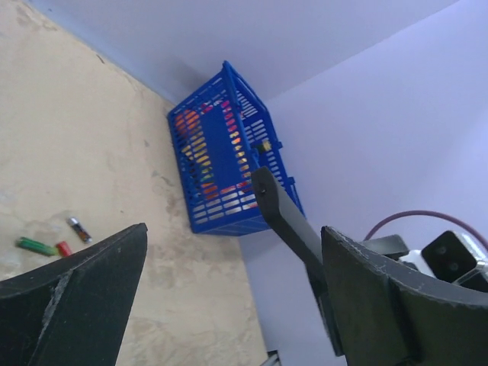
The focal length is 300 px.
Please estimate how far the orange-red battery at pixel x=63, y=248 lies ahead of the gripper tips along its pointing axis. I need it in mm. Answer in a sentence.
It's 114 millimeters.
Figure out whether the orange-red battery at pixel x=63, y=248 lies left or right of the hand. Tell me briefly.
Left, judging by the image.
